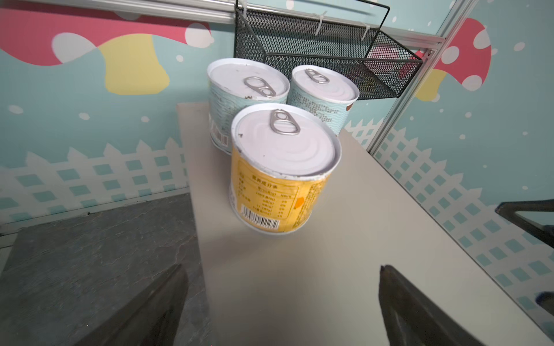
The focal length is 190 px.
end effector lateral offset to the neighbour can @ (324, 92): 2 inches to the right
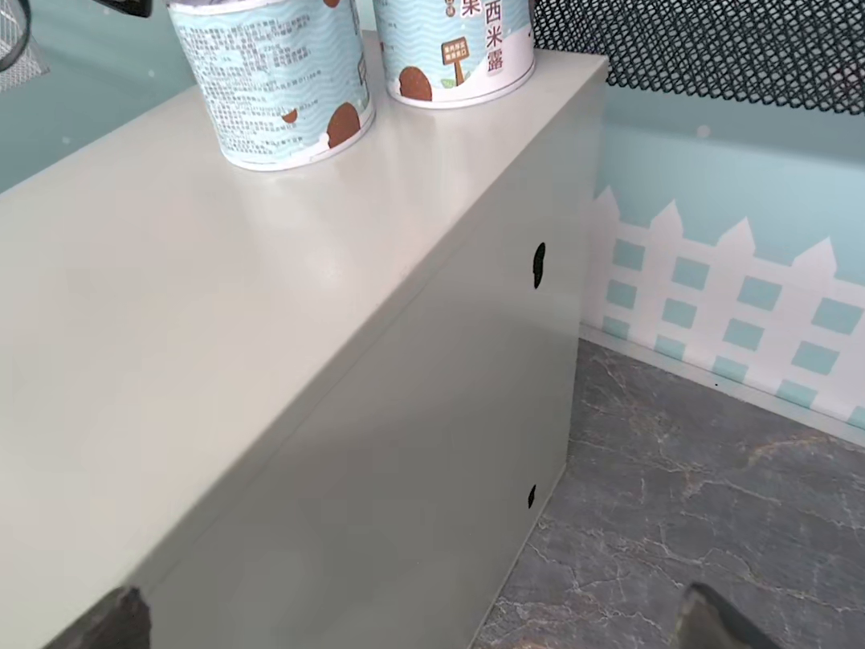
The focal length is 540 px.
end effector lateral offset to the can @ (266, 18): 2 inches to the left
